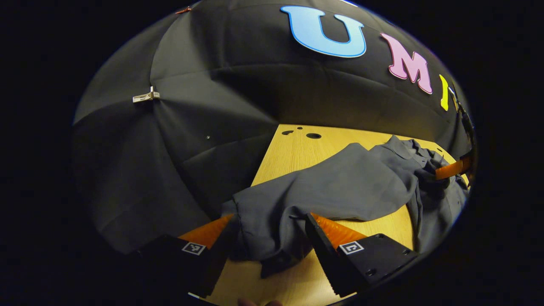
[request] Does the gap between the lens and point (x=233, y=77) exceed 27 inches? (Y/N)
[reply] N
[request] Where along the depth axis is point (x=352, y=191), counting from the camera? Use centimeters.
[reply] 18.8 centimeters
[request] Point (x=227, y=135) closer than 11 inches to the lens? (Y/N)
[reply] N
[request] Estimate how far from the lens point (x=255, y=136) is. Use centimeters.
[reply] 56.6 centimeters
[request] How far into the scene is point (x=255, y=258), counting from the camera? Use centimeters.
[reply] 10.5 centimeters
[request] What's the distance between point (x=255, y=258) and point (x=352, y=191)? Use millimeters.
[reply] 182 millimeters
